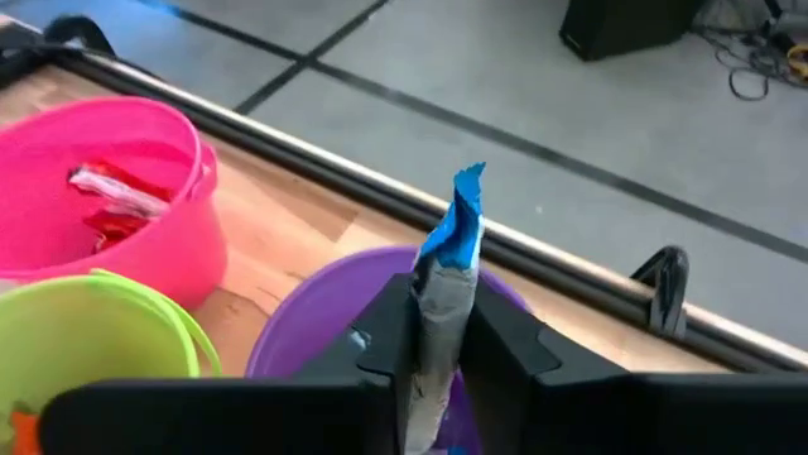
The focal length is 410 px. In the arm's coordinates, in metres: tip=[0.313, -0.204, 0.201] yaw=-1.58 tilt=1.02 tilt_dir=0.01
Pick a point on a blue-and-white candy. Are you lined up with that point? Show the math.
Blue-and-white candy: pixel (451, 273)
Where the gripper would land, going straight down: (441, 295)
Gap right in the image: about -0.001 m
Gap up in the image: about -0.010 m (as if seen from straight overhead; perspective puts the point's pixel above the landing spot)
Image right, in the arm's axes = (cos(yaw), sin(yaw)) = (cos(-1.58), sin(-1.58)) = (-0.009, -1.000)
Image up, in the arm's axes = (-sin(yaw), cos(yaw)) = (1.000, -0.009)
Move = gap right * image right + gap up * image up = -0.001 * (-0.009, -1.000) + (-0.010) * (1.000, -0.009) = (-0.010, 0.001) m
New position = tip + move = (0.313, -0.204) + (-0.010, 0.001) = (0.303, -0.203) m
Length of the move = sqrt((-0.010)^2 + 0.001^2) = 0.010 m
Lined up (within 0.02 m)? 0.010 < 0.02, so yes
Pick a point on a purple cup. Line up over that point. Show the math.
Purple cup: pixel (316, 321)
Where the gripper would land, going straight down: (441, 295)
Gap right in the image: about -0.061 m
Gap up in the image: about 0.045 m (as if seen from straight overhead; perspective puts the point's pixel below the landing spot)
Image right, in the arm's axes = (cos(yaw), sin(yaw)) = (cos(-1.58), sin(-1.58)) = (-0.009, -1.000)
Image up, in the arm's axes = (-sin(yaw), cos(yaw)) = (1.000, -0.009)
Move = gap right * image right + gap up * image up = -0.061 * (-0.009, -1.000) + 0.045 * (1.000, -0.009) = (0.046, 0.061) m
New position = tip + move = (0.313, -0.204) + (0.046, 0.061) = (0.359, -0.143) m
Length of the move = sqrt(0.046^2 + 0.061^2) = 0.076 m
Lined up to begin with (within 0.02 m)? 0.076 >= 0.02, so no
